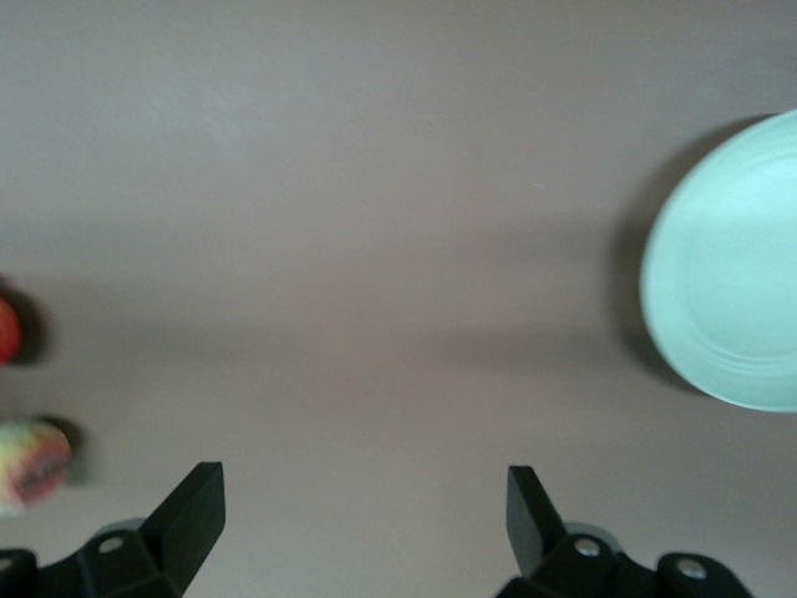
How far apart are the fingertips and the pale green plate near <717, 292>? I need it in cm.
About 32.8 cm straight-line.
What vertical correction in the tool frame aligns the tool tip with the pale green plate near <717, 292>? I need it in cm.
Move the gripper 4.3 cm up.
